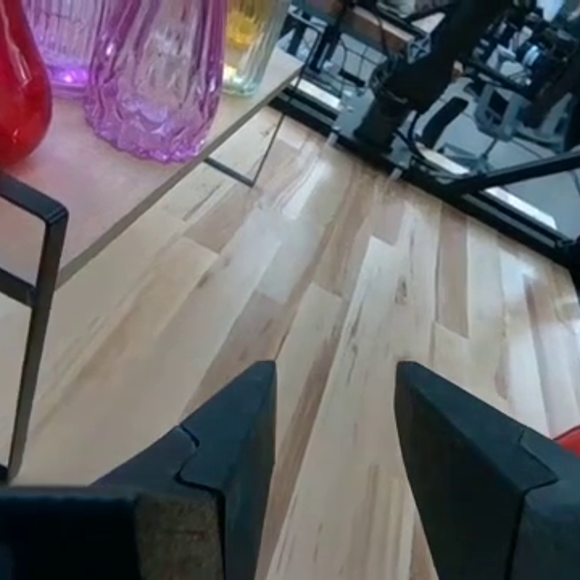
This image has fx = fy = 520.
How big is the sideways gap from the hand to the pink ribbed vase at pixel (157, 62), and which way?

0.079 metres left

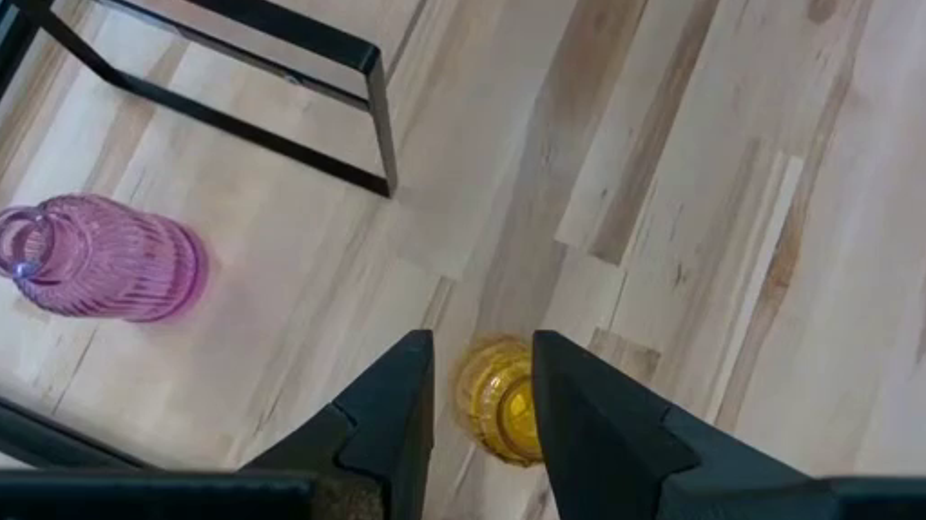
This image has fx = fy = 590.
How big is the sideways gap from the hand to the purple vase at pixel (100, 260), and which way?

0.167 metres left

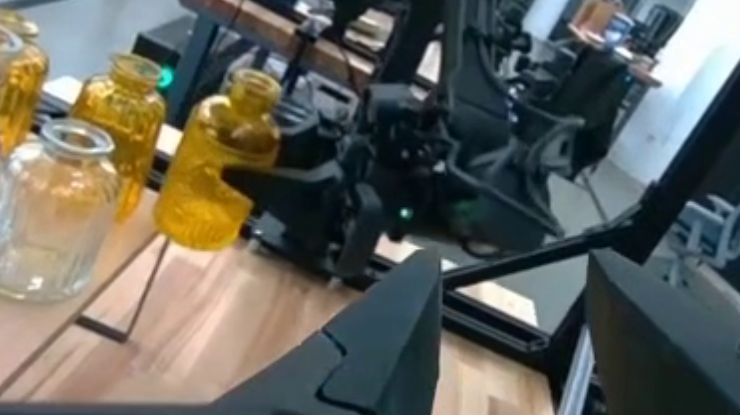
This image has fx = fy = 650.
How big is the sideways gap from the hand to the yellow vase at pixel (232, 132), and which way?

0.166 metres left

